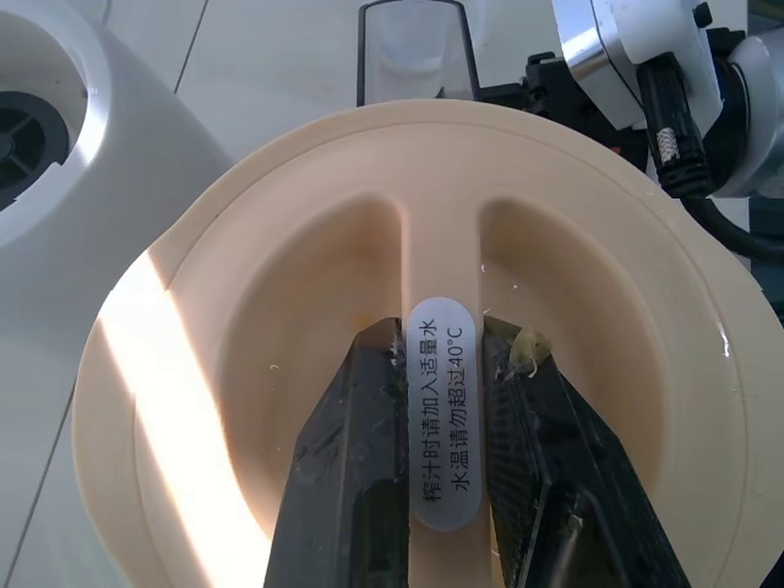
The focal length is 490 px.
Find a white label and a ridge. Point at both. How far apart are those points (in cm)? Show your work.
White label: at (441, 404), depth ≈ 8.6 cm
Ridge: at (436, 259), depth ≈ 9.8 cm
Offset across the image ≈ 2.7 cm
Depth offset = 9.8 − 8.6 = 1.2 cm
Straight-line distance = √(offset across the image² + depth offset²) = √(2.7² + 1.2²) = 3.0 cm
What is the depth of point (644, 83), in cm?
13.4
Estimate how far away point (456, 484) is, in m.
0.083
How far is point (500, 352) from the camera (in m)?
0.084
